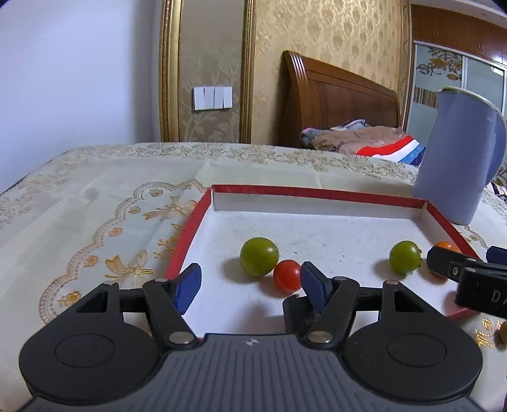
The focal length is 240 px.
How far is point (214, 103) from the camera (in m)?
0.869
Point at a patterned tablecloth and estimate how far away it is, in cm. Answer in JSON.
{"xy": [95, 196], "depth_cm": 31.8}
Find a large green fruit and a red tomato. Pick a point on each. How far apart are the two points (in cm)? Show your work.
Large green fruit: at (259, 257), depth ~ 19.3 cm
Red tomato: at (287, 275), depth ~ 18.5 cm
Difference in the image plane ~ 2.6 cm
Depth difference = 19.3 - 18.5 = 0.8 cm
Distance = sqrt(difference in the image plane**2 + depth difference**2) = sqrt(2.6**2 + 0.8**2) = 2.7 cm
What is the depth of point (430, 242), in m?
0.255
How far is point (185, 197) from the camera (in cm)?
31.6
